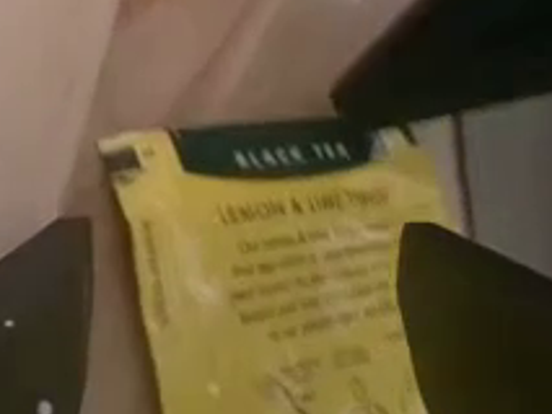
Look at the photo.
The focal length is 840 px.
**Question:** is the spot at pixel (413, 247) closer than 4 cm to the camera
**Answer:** No.

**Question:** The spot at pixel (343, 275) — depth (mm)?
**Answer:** Around 134 mm.

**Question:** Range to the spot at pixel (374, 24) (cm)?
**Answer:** Around 15.1 cm.

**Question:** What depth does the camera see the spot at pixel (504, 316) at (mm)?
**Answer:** Around 85 mm.

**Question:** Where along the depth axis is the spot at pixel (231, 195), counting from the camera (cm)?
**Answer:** Around 12.3 cm.

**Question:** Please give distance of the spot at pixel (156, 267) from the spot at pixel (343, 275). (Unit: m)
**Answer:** Around 0.034 m.

